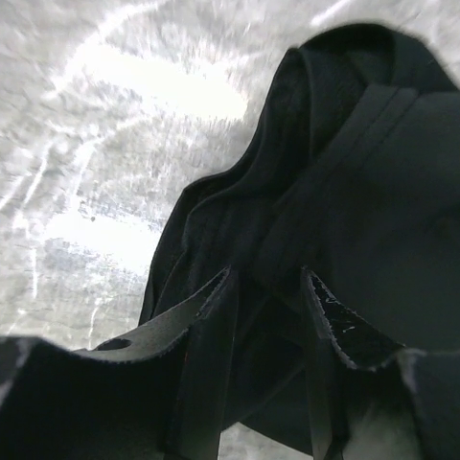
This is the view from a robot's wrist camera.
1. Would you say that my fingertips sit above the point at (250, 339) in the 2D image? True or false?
true
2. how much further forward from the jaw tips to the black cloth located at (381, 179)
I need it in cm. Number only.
3
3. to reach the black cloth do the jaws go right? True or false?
true
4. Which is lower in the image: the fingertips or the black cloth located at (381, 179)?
the fingertips
